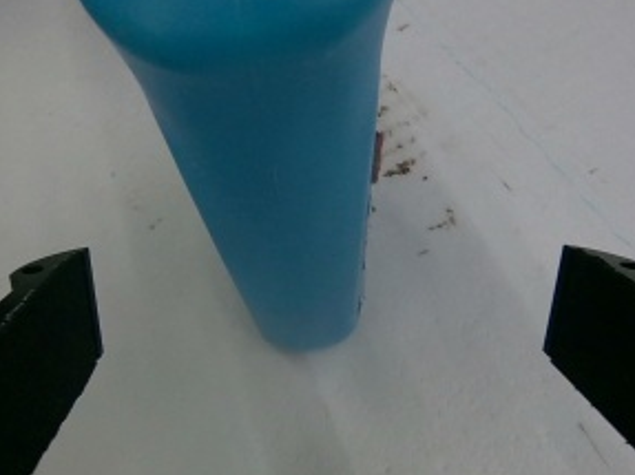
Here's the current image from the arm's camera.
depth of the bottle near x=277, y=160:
78 mm
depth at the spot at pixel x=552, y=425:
179 mm
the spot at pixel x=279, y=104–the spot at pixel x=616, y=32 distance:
270 mm
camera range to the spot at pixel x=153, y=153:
239 mm
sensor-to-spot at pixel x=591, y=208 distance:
218 mm
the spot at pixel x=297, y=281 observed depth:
124 mm
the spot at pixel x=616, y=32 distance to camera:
265 mm
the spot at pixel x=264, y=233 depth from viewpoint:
100 mm
